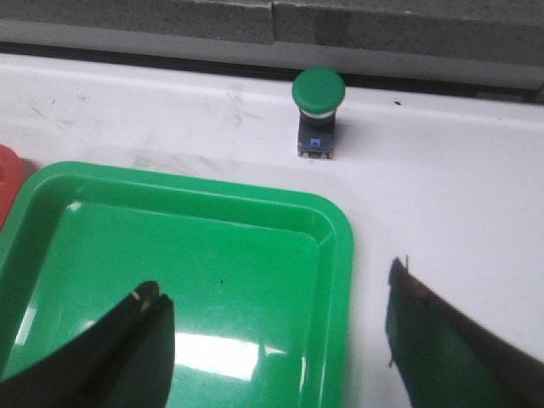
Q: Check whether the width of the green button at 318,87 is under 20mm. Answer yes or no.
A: No.
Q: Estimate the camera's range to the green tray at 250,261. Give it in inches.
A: 12.9in.
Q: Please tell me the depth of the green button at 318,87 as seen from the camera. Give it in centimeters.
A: 30.1cm.
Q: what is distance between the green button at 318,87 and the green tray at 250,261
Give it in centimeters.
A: 14.1cm.
